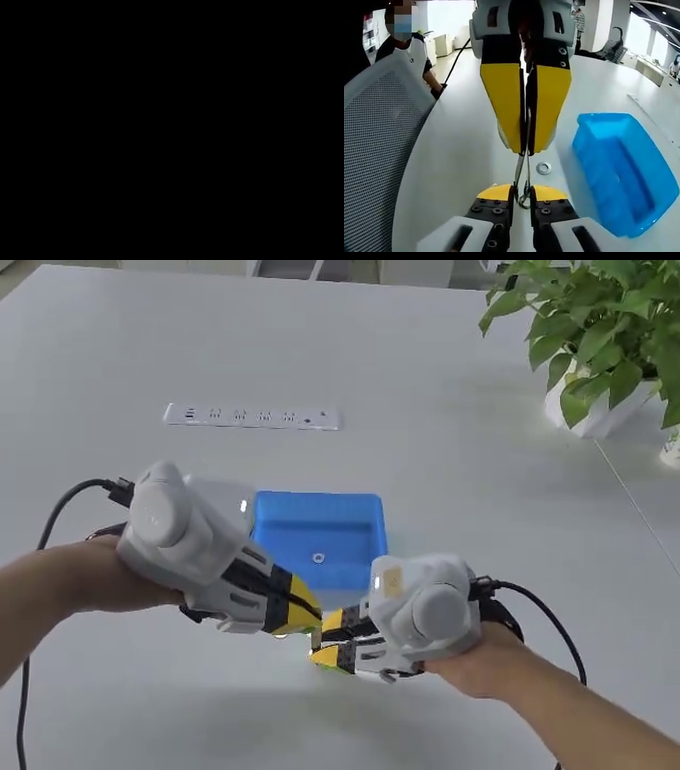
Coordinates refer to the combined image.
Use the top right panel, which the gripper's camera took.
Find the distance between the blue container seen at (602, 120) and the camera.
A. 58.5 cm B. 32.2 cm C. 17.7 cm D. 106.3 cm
C
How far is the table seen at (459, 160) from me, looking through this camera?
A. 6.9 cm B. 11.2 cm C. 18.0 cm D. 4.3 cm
C
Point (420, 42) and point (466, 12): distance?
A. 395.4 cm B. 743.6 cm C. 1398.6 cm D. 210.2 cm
A
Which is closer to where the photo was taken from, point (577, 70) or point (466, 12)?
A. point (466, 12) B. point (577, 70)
B
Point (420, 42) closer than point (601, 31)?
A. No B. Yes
B
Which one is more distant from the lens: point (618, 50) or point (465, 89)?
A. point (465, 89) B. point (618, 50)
B
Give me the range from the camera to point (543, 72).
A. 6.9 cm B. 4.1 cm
A
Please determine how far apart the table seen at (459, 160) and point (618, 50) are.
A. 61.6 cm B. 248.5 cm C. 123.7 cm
B
